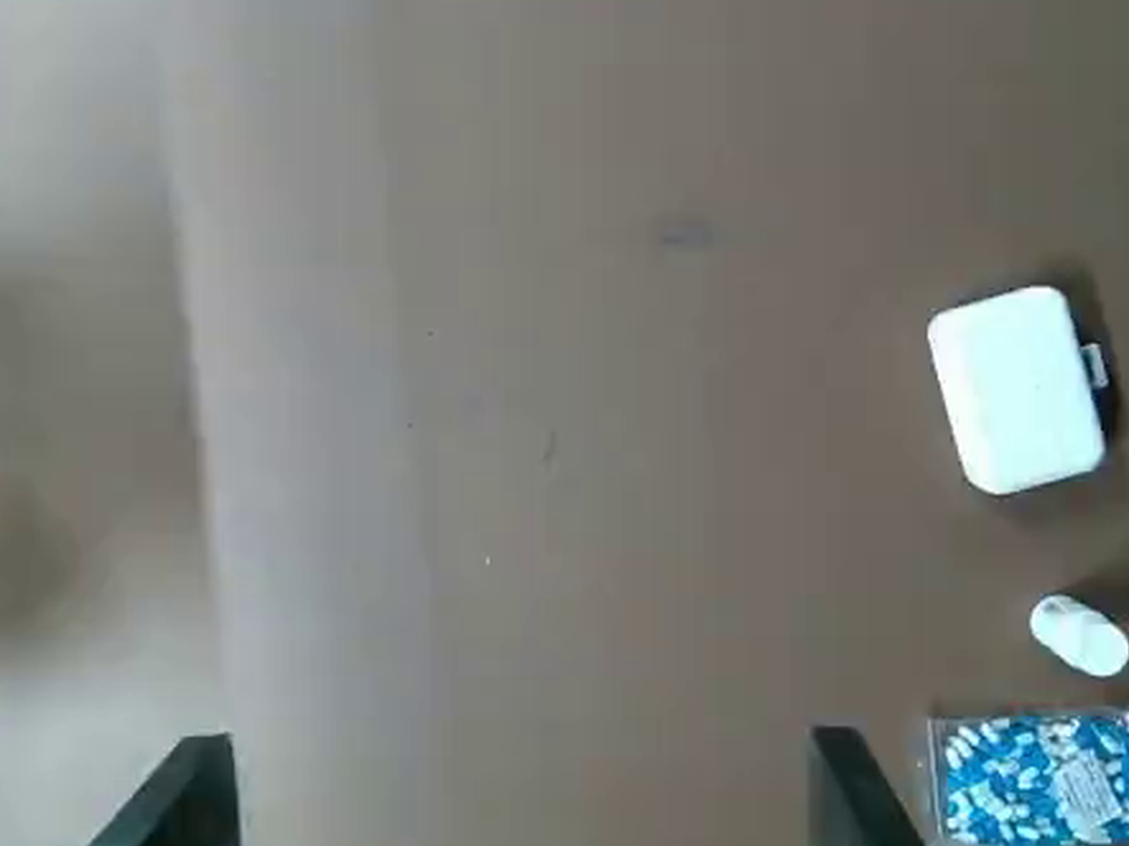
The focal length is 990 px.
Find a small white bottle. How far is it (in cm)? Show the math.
Position in the image: (1066, 625)
Endpoints: (1032, 612), (1127, 660)
Span in the image = sqrt((1127 - 1032)^2 + (660 - 612)^2) = 106 px
Real span: about 6.1 cm
Distance = focal length * real span / span in the image = 990 * 6.1 / 106 = 57.0 cm
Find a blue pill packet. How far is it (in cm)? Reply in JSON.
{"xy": [1025, 783], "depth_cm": 57.7}
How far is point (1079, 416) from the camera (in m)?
0.55
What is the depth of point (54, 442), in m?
0.60
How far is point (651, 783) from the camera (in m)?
0.60
